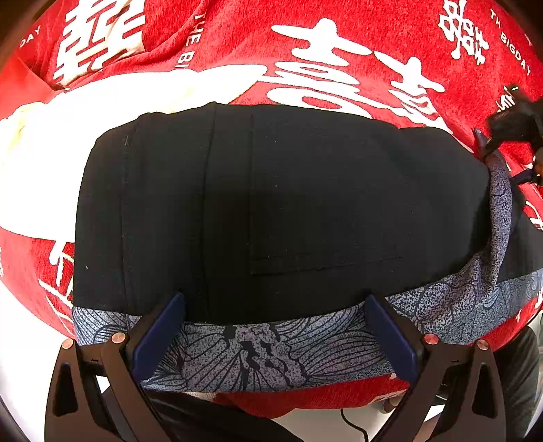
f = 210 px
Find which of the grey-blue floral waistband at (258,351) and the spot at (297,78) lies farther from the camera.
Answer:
the spot at (297,78)
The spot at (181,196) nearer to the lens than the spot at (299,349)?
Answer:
no
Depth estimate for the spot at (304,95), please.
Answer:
about 21.4 cm
